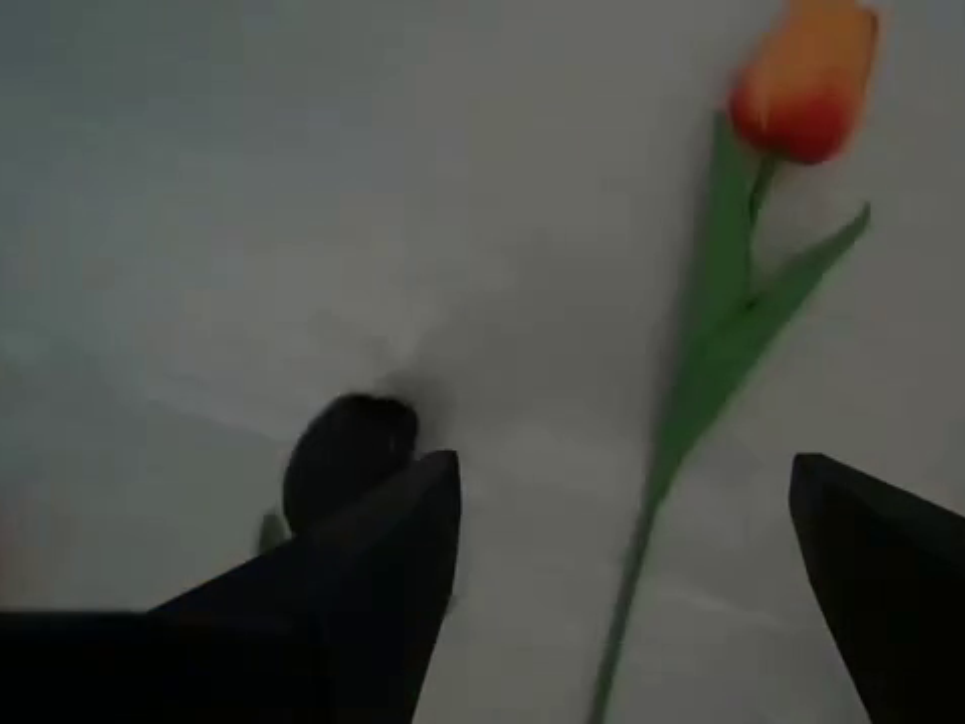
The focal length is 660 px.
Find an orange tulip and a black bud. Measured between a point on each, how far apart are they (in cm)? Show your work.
Orange tulip: pixel (805, 75), depth ≈ 17.0 cm
Black bud: pixel (350, 453), depth ≈ 17.7 cm
Offset in the image plane ≈ 15.7 cm
Depth offset = 17.7 − 17.0 = 0.7 cm
Total distance = √(offset in the image plane² + depth offset²) = √(15.7² + 0.7²) = 15.7 cm
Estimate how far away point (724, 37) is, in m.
0.19
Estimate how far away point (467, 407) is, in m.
0.20
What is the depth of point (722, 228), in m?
0.20
